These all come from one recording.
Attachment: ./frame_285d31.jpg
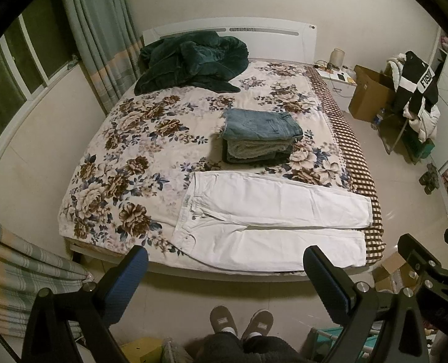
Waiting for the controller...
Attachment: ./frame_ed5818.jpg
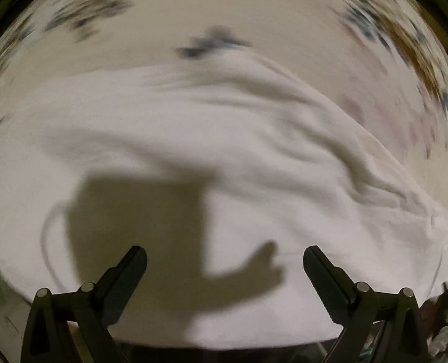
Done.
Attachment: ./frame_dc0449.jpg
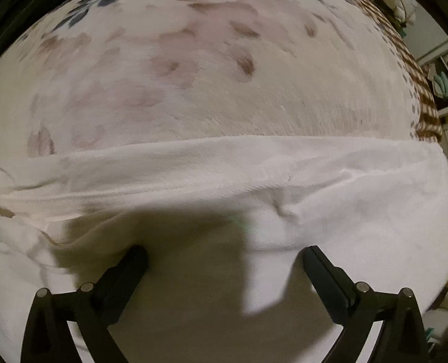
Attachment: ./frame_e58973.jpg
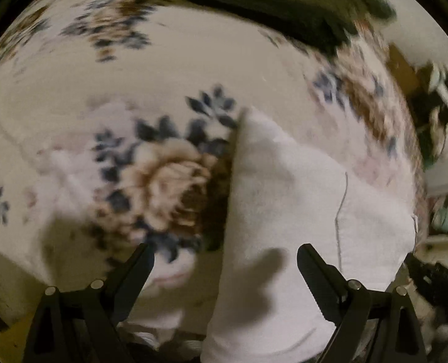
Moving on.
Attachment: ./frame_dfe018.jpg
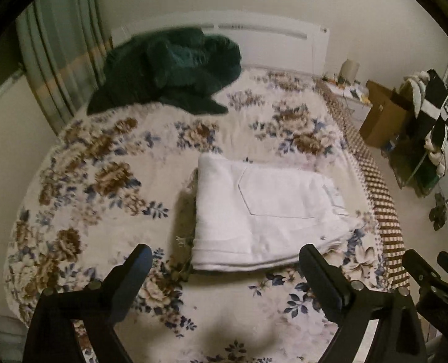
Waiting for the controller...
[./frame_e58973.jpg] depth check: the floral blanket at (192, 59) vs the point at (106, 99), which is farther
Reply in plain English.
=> Between the point at (106, 99) and the floral blanket at (192, 59), the one that lies farther from the camera is the floral blanket at (192, 59).
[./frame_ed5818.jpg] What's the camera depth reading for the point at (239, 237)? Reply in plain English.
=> The distance from the camera to the point at (239, 237) is 0.134 m.
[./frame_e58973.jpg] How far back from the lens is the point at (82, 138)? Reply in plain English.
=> The range from the camera to the point at (82, 138) is 0.153 m.
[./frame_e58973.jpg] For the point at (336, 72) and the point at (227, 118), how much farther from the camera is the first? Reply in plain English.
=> The distance from the camera to the point at (336, 72) exceeds that to the point at (227, 118) by 0.042 m.
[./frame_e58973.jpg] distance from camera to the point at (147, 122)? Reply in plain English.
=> The distance from the camera to the point at (147, 122) comes out to 0.190 m.
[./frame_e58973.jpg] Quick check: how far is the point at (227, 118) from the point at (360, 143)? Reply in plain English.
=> The point at (360, 143) lies at a distance from the point at (227, 118) of about 0.212 m.
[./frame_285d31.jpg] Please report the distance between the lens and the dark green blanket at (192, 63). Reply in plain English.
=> The z-distance from the camera to the dark green blanket at (192, 63) is 1.178 m.
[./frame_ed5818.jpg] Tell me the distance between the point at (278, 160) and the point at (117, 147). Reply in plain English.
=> The estimated distance from the point at (117, 147) to the point at (278, 160) is 0.115 m.
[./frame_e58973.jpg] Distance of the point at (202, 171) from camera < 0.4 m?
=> Yes.
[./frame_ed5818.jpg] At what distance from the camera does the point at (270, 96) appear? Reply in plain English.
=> Along the camera's viewing axis, the point at (270, 96) is 0.121 m out.
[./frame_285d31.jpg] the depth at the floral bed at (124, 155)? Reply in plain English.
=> Along the camera's viewing axis, the floral bed at (124, 155) is 0.969 m out.
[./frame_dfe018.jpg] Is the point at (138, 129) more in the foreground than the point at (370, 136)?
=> Yes.
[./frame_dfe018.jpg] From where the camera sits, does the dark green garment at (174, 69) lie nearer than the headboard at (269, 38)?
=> Yes.
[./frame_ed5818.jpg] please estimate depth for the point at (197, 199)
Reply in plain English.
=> Along the camera's viewing axis, the point at (197, 199) is 0.134 m out.
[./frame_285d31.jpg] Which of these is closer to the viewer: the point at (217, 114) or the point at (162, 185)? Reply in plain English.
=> When the point at (217, 114) and the point at (162, 185) are compared by distance to the camera, the closer is the point at (162, 185).
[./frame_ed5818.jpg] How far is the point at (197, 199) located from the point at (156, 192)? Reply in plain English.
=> Going straight from the point at (197, 199) to the point at (156, 192) covers 0.030 m.
